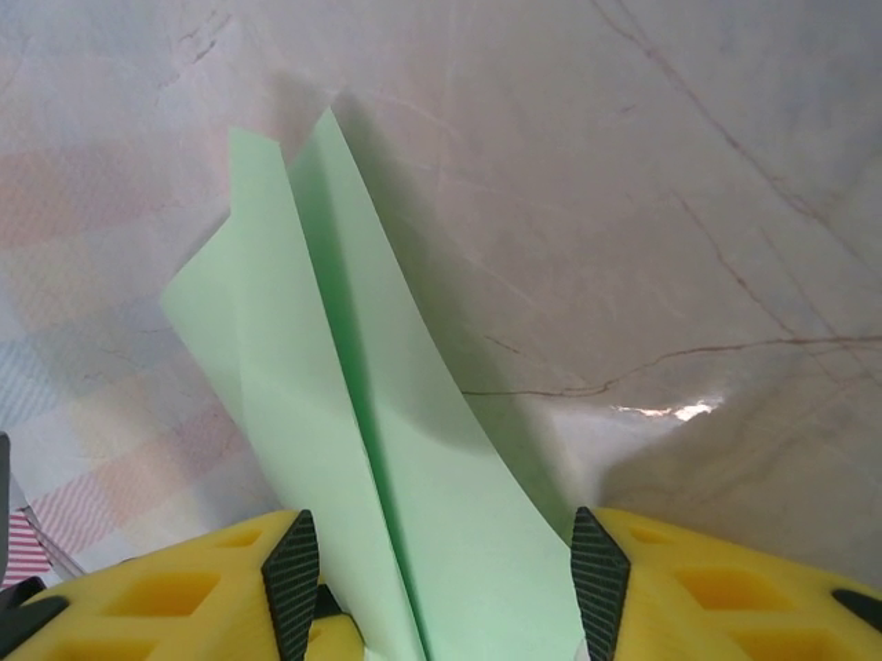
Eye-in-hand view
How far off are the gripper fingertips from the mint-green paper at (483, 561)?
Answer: About 2.9 cm.
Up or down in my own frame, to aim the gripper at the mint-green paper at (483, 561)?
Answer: Down.
